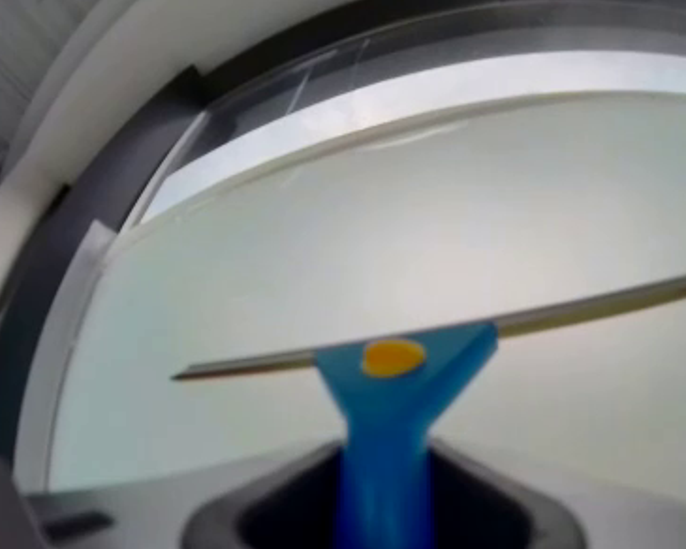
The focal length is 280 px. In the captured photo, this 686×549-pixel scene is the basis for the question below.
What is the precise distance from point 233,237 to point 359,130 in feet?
0.551

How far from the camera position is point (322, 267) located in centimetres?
20.7

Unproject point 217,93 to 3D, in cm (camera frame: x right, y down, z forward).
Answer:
(-36.3, -51.3, 72.2)

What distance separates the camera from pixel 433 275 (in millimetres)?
166

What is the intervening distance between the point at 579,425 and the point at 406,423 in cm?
8.7

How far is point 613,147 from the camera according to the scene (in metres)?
0.155

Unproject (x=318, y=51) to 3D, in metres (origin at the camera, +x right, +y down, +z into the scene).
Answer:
(-0.073, -0.540, 0.607)

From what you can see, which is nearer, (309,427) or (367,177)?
(309,427)

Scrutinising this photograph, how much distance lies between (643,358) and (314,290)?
0.662ft

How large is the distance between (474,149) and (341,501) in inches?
9.74

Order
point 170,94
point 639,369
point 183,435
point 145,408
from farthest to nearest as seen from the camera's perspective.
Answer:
1. point 170,94
2. point 145,408
3. point 183,435
4. point 639,369

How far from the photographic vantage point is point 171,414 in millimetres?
200

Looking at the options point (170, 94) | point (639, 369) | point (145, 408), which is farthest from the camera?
point (170, 94)

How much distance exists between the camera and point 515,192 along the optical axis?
17.1 cm

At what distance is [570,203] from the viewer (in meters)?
0.149

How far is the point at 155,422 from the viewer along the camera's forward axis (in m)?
0.204

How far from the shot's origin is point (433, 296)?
0.158m

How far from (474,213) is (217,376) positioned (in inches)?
8.60

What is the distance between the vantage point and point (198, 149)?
2.263 ft

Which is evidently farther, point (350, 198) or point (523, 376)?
point (350, 198)

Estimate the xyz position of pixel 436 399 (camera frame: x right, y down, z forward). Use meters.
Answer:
(0.035, 0.047, 0.096)

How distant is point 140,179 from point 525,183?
0.680 m

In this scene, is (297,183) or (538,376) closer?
(538,376)
